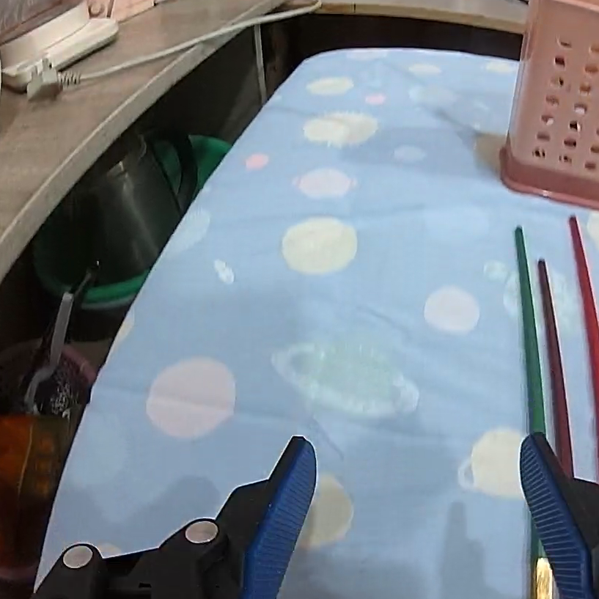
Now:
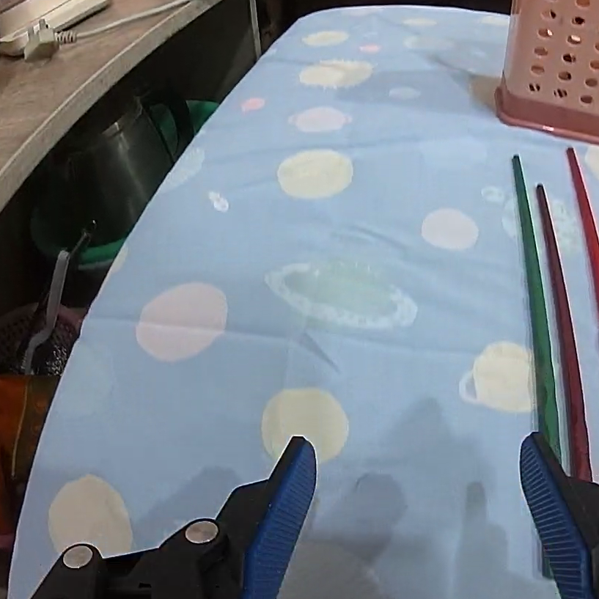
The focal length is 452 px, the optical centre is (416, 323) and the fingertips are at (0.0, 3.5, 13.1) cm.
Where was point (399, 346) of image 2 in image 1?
[401, 433]
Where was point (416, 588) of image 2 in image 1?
out of view
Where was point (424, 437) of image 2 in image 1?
[425, 520]
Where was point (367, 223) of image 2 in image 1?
[371, 302]
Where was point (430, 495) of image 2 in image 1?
[429, 570]
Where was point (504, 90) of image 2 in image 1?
[509, 153]
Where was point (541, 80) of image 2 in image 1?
[546, 146]
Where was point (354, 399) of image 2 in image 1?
[358, 485]
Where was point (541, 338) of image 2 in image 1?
[537, 422]
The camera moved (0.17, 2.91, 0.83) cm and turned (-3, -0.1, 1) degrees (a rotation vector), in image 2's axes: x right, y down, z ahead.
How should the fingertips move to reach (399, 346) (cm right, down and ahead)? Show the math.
In image 1: (401, 433)
Lens distortion: small
Corrected for the turn = (401, 433) rotated by (3, 0.1, -1) degrees = (404, 408)
Disparity in y = 408 - 346 = 62 px
Pixels from centre = 408 - 323 = 85 px
Depth = (focal length × move down - pixels from centre × move ahead) / disparity = (452 × 2.91 - 85 × 0.83) / 62 = (1315.32 - 70.55) / 62 = 1244.77 / 62 = 20.1 cm
Right of the camera = (x - centre x) × depth / focal length = (399 - 416) × 20.1 / 452 = -0.8 cm
Down from the camera = (y - centre y) × depth / focal length = (346 - 323) × 20.1 / 452 = 1.0 cm
Offset = (right, down, depth) - fingertips = (-0.8, 1.0, 20.1) - (0.0, 3.5, 13.1) = (-0.8, -2.5, 7.0) cm
Would closing now pinch that exact spot? no
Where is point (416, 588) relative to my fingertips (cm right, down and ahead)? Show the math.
In image 1: out of view, so can't triangulate
Estimated depth ≈ 14.1 cm
Right of the camera ≈ 0.0 cm
Down from the camera ≈ 9.4 cm
Offset = (right, down, depth) - fingertips = (0.0, 9.4, 14.1) - (0.0, 3.5, 13.1) = (0.0, 5.9, 1.0) cm
Would closing now pinch that exact spot? no
